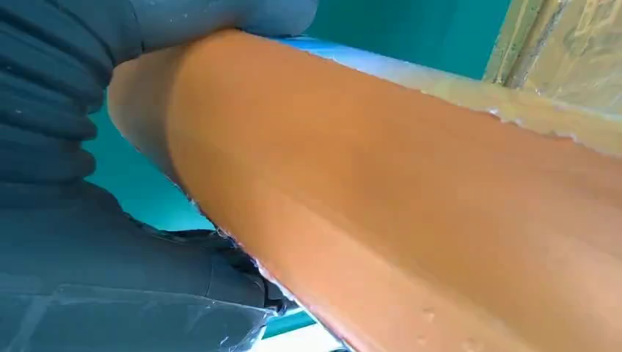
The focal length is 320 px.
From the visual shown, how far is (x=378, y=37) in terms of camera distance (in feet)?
0.744

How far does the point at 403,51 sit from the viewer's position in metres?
0.240

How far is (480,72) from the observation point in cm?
27.5

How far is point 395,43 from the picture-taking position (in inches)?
9.19

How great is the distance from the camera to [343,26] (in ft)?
0.705
